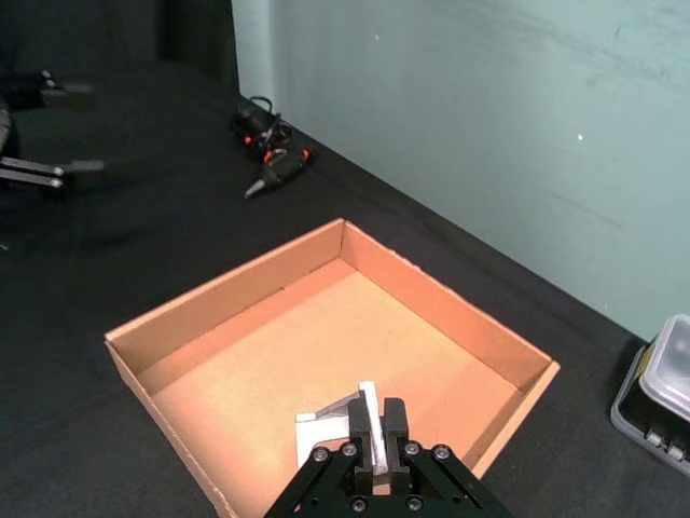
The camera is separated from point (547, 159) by 62 centimetres.
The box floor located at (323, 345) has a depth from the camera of 31 centimetres.
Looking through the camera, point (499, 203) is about 71 centimetres away.
